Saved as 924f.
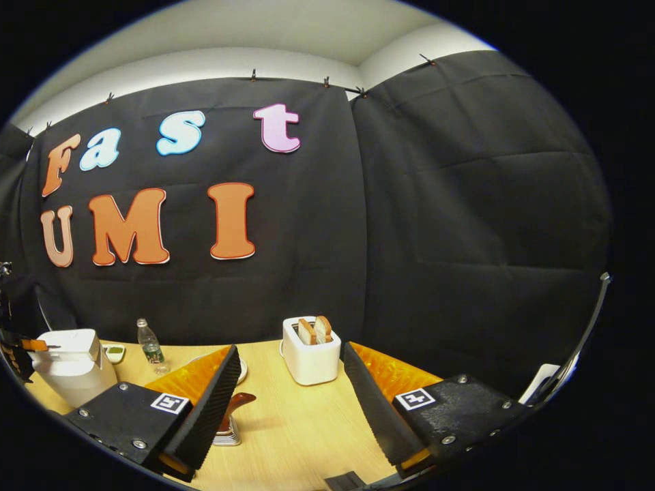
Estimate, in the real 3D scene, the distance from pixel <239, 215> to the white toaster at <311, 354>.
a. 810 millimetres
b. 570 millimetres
b
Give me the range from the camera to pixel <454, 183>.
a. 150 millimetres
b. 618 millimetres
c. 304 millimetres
b
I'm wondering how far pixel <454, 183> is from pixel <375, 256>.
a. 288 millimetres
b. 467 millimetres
b
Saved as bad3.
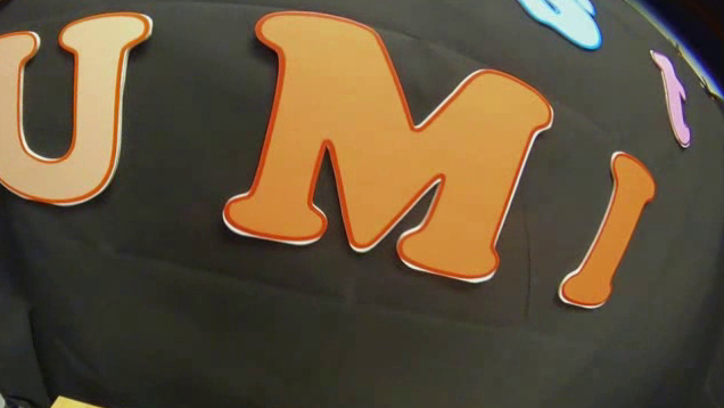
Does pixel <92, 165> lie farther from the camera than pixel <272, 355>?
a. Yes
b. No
b
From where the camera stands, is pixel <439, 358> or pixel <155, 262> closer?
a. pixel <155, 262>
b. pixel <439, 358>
a
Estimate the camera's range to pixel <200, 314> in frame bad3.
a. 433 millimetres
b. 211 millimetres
a
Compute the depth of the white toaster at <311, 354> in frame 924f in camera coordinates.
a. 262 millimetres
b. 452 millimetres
b
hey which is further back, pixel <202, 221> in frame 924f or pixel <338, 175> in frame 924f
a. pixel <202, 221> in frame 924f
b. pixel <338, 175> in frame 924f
b
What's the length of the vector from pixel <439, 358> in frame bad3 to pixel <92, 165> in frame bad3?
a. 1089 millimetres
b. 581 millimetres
b
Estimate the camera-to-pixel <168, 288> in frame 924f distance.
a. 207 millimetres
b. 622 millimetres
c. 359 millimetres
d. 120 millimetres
b
